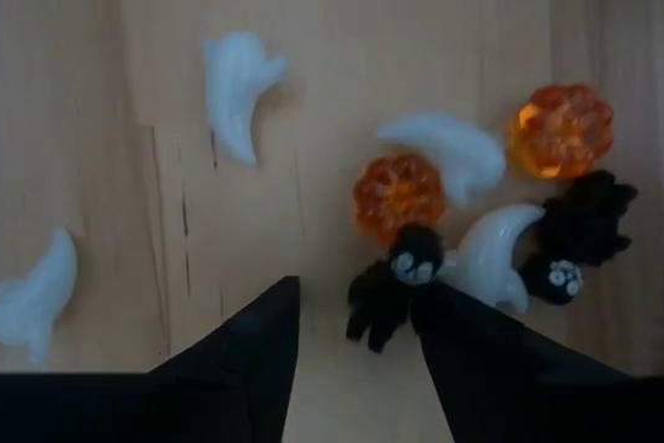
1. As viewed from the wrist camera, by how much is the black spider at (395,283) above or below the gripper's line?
up: 0.009 m
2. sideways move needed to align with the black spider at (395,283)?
right: 0.007 m
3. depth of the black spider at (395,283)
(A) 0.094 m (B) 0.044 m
(A) 0.094 m
